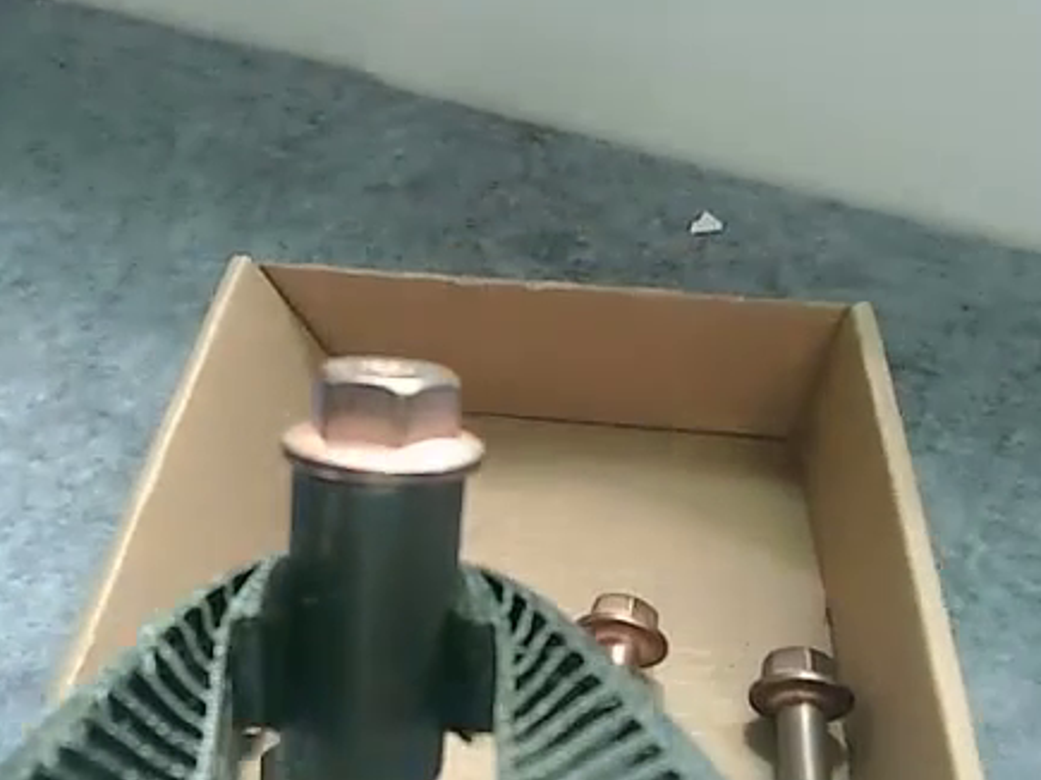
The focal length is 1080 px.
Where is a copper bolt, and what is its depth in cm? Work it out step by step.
Position in the image: (625, 623)
Endpoints: (598, 597), (659, 662)
Span in pixels = √((659 - 598)² + (662 - 597)²) = 89 px
True span ≈ 1.9 cm
Distance from the camera = focal length · true span / span in pixels = 1080 · 1.9 / 89 = 23.1 cm
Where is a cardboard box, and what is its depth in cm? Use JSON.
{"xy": [699, 451], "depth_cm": 28.4}
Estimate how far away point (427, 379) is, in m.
0.112
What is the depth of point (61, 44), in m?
0.462
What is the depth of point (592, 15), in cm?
36.9
